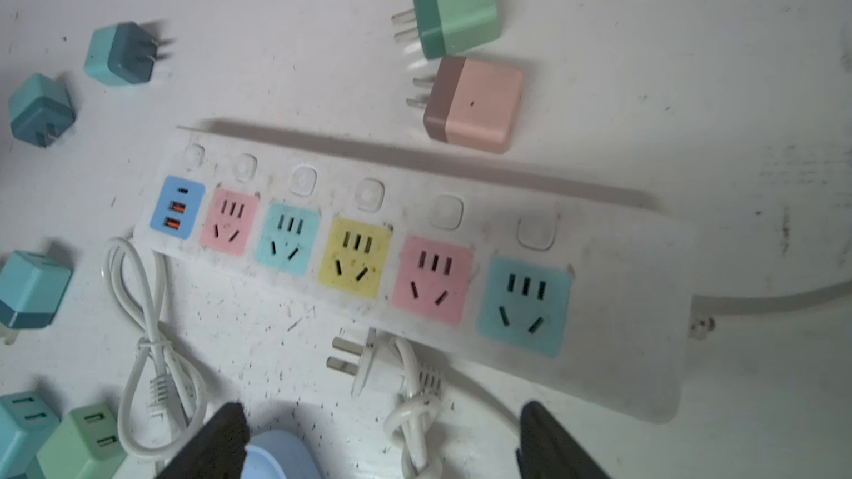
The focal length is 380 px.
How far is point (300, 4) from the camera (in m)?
0.281
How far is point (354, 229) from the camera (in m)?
0.202
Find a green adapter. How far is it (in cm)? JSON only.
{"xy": [457, 6], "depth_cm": 20.7}
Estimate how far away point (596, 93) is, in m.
0.201
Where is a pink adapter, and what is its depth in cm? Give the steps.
Location: (476, 104)
Edges: (429, 94), (516, 112)
Size in the image = √((516 - 429)² + (112 - 94)²) = 89 px
True size ≈ 4.6 cm
Depth = focal length × true size / size in the image = 380 × 4.6 / 89 = 19.6 cm
